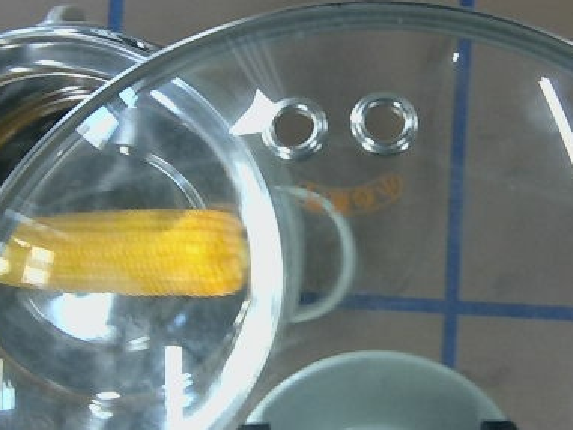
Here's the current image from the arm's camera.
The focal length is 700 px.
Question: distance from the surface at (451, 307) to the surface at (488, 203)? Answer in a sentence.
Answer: Going straight from the surface at (451, 307) to the surface at (488, 203) covers 0.084 m.

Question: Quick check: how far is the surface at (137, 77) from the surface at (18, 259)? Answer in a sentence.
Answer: The direct distance between the surface at (137, 77) and the surface at (18, 259) works out to 0.068 m.

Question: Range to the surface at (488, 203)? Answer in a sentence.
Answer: Seen from the camera, the surface at (488, 203) lies at a depth of 0.438 m.

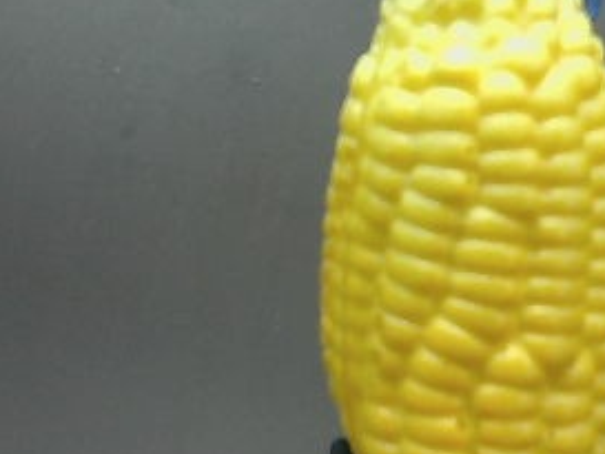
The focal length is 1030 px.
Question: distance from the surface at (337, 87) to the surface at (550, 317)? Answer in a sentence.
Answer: Going straight from the surface at (337, 87) to the surface at (550, 317) covers 0.183 m.

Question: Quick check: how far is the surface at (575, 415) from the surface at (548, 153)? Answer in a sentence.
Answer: The direct distance between the surface at (575, 415) and the surface at (548, 153) works out to 0.034 m.

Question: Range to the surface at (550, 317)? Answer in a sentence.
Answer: Seen from the camera, the surface at (550, 317) lies at a depth of 0.125 m.

